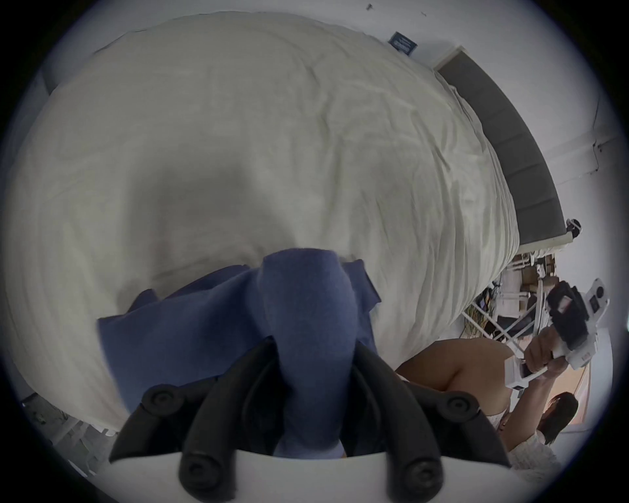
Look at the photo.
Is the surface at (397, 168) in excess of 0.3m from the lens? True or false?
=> False
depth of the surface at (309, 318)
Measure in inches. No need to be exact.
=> Somewhere near 3in.
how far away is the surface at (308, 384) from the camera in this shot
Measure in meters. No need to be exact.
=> Roughly 0.07m from the viewpoint.
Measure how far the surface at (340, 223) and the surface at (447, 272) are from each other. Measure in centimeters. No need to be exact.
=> Just about 21cm.
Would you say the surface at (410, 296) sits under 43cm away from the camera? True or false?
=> True
